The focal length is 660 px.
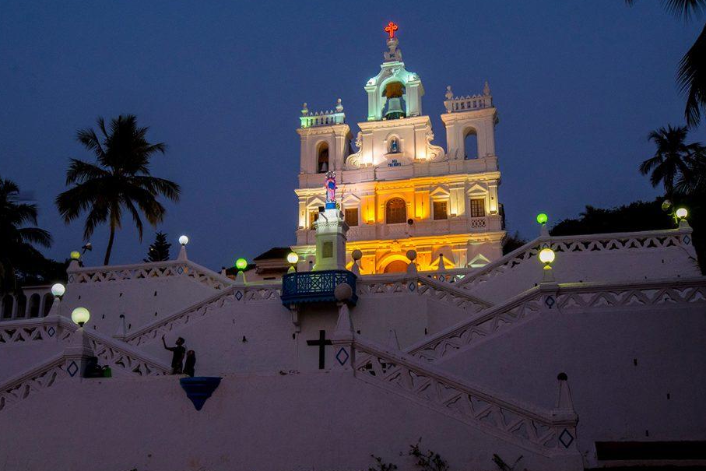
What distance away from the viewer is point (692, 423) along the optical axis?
519 inches

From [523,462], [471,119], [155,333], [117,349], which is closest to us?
[523,462]

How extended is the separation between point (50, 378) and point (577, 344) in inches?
421

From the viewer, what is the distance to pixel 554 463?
9.40 metres

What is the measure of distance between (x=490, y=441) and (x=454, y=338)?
519 cm

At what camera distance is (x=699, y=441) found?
1275 cm

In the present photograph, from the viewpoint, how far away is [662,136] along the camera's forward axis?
36183 millimetres

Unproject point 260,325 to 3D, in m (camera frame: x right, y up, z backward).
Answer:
(-3.03, -2.95, -21.48)

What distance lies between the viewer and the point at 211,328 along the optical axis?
21485mm

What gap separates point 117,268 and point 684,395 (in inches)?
799

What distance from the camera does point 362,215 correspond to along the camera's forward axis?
3883 cm

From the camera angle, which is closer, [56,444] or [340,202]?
[56,444]

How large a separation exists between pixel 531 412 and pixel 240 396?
4647 millimetres

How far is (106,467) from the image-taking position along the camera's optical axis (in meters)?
10.9

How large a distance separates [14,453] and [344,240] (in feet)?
47.0

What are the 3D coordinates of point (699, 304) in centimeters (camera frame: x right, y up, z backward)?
(743, -149, -1407)

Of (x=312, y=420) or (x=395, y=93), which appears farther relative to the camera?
(x=395, y=93)

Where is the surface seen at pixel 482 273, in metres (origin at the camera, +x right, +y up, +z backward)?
(4.36, -1.28, -22.05)

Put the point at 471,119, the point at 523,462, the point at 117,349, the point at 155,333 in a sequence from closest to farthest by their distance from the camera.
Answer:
the point at 523,462
the point at 117,349
the point at 155,333
the point at 471,119

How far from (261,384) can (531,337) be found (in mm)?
6674

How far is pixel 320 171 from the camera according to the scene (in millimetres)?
40996

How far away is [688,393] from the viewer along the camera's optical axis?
1344cm
